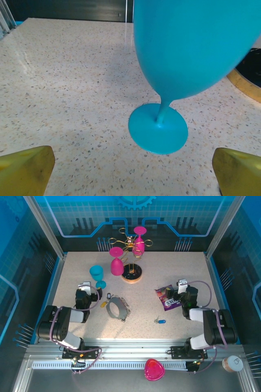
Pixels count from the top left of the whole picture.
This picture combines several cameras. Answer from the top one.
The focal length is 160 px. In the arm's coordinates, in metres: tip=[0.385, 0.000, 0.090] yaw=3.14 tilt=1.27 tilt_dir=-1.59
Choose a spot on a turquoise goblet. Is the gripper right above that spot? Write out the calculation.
Turquoise goblet: at (191, 48)
Where the gripper would land: (127, 194)
Gap right in the picture ~ 0.027 m
Gap up in the picture ~ 0.033 m
Picture right, in the arm's axes = (cos(yaw), sin(yaw)) = (cos(3.14), sin(3.14)) = (-1.000, 0.002)
Picture up, in the arm's axes = (-sin(yaw), cos(yaw)) = (-0.002, -1.000)
Move = gap right * picture right + gap up * picture up = 0.027 * (-1.000, 0.002) + 0.033 * (-0.002, -1.000) = (-0.027, -0.033) m
New position = tip + move = (0.385, 0.000) + (-0.027, -0.033) = (0.358, -0.033) m
Distance to move = sqrt((-0.027)**2 + (-0.033)**2) = 0.043 m
Lined up (within 0.02 m)? 0.043 >= 0.02, so no
